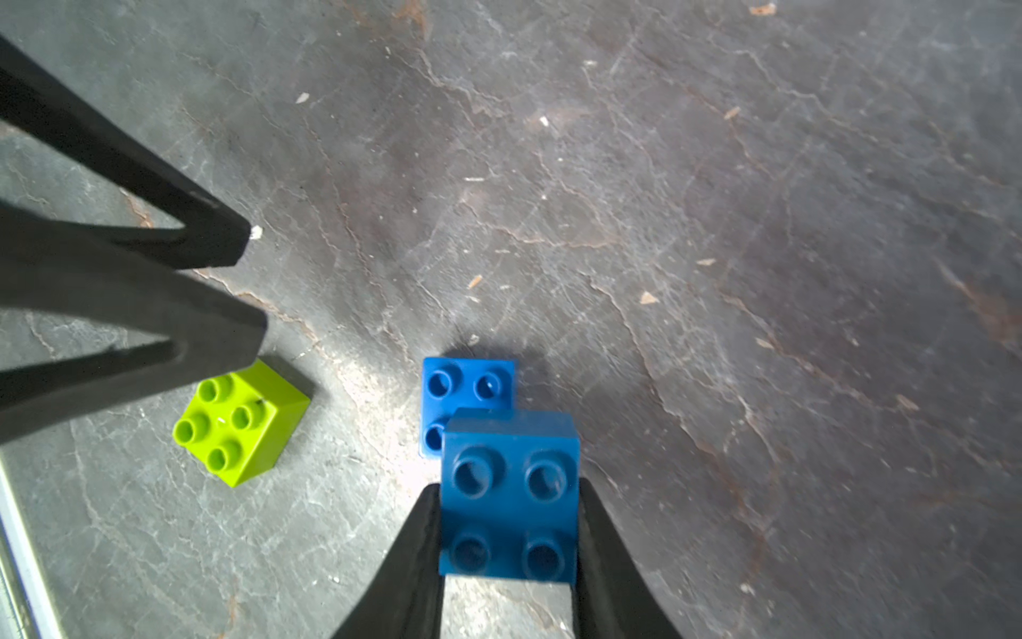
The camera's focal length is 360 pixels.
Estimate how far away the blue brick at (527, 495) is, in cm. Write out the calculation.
Actual size: about 3.1 cm
Edges: (441, 493), (578, 497)
Apparent size = sqrt((578 - 441)^2 + (497 - 493)^2) = 137 px
Depth = focal length * actual size / apparent size = 360 * 3.1 / 137 = 8.1 cm
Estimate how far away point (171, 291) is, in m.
0.070
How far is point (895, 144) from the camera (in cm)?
12.7
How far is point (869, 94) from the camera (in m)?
0.129
